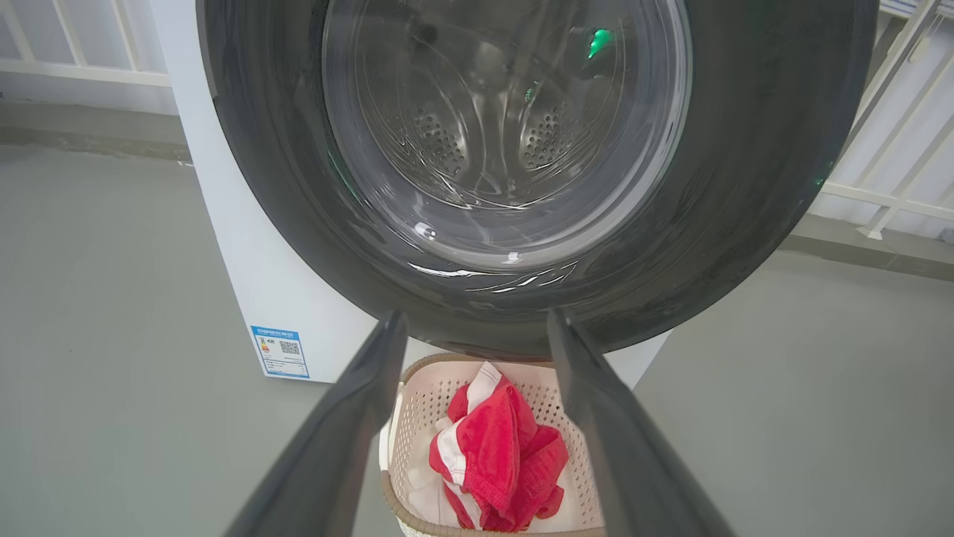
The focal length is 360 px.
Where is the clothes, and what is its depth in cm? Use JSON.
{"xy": [493, 456], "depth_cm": 44.6}
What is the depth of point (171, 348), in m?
0.579
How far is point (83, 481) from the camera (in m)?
0.414
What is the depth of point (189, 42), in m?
0.292
